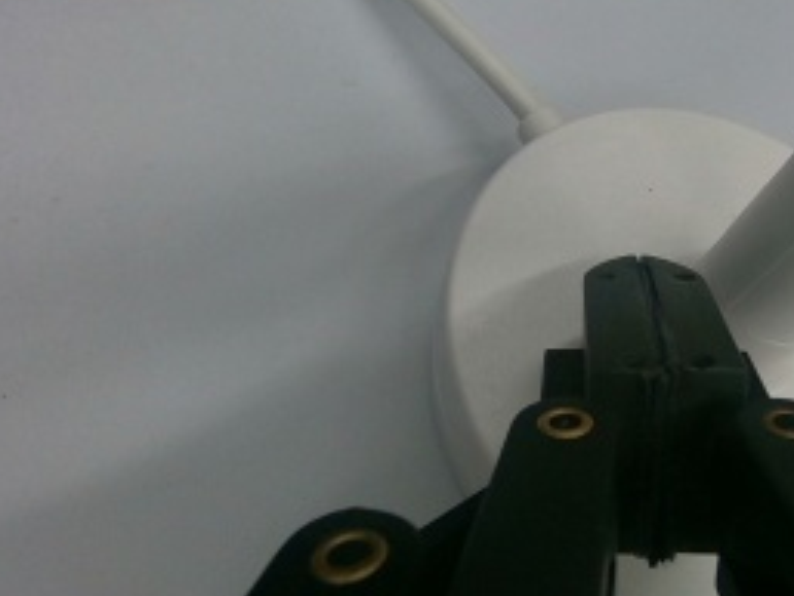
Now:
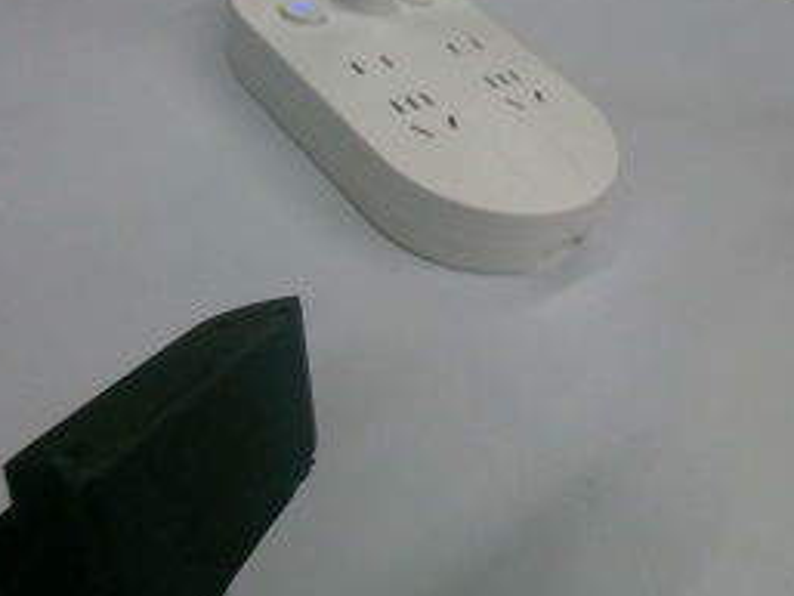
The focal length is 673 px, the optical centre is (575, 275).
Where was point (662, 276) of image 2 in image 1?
out of view
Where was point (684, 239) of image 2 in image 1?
out of view
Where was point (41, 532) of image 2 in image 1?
on the gripper
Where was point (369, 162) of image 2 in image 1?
out of view
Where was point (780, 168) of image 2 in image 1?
out of view
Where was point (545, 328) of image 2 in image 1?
out of view
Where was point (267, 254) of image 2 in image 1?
out of view
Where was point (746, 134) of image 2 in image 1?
out of view
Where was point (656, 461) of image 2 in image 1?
out of view
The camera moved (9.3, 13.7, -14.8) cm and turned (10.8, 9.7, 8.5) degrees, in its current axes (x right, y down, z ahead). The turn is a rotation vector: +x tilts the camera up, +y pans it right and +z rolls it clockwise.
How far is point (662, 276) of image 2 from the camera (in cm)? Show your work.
Match in image 1: out of view, so can't triangulate
Depth ≈ 27.0 cm
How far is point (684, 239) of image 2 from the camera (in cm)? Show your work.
Match in image 1: out of view, so can't triangulate
Depth ≈ 29.0 cm
